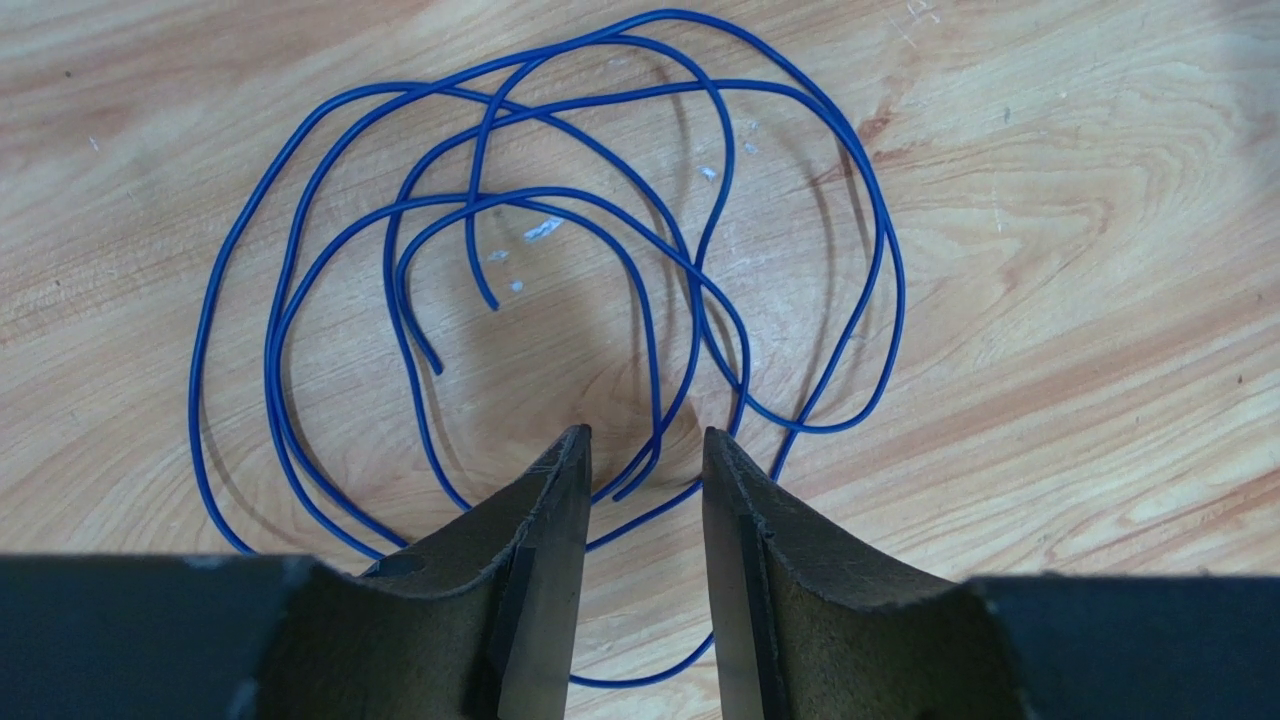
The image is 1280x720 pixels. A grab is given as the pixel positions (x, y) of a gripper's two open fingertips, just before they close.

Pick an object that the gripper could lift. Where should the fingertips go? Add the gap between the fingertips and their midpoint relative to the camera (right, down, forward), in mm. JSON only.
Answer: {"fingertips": [[799, 250], [910, 240]], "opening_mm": 28, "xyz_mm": [48, -28, 149]}

